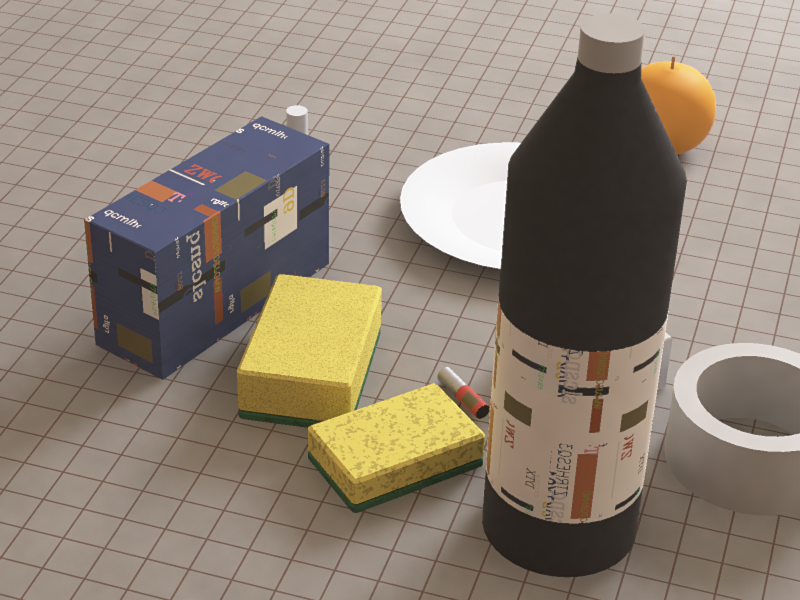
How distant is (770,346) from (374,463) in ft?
0.84

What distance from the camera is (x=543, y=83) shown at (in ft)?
4.65

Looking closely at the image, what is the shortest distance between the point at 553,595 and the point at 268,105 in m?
0.57

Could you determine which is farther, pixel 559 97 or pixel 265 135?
pixel 265 135

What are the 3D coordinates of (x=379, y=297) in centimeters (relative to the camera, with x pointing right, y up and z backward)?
(-1.3, 0.2, -109.9)

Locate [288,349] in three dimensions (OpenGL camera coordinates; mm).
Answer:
(-68, -30, -1048)

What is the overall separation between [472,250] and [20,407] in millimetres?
329

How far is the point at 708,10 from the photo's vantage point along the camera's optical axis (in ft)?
5.05

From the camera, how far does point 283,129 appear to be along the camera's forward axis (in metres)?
1.15

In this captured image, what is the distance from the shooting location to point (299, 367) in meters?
1.03

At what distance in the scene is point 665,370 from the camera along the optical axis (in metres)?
1.08

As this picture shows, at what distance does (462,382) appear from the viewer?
1.07 metres

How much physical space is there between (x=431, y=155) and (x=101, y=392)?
1.198 ft

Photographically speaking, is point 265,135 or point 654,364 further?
point 265,135

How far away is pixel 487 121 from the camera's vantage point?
1.36 meters

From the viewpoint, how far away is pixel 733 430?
979 millimetres

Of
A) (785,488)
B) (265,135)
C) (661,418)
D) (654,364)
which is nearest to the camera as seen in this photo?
(654,364)
